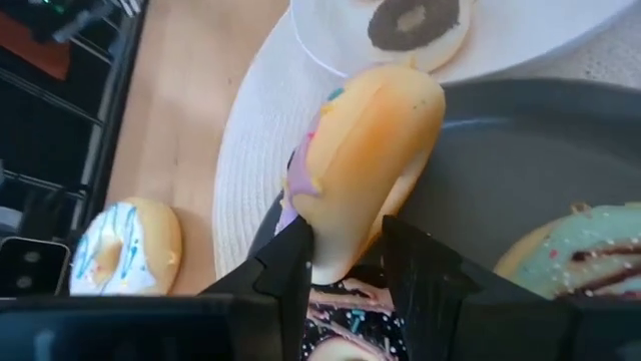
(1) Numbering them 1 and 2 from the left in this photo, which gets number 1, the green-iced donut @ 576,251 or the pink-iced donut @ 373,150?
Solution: the pink-iced donut
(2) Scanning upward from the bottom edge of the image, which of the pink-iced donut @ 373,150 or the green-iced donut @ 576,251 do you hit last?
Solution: the pink-iced donut
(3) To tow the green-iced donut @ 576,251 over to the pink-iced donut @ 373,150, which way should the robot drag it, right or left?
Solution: left
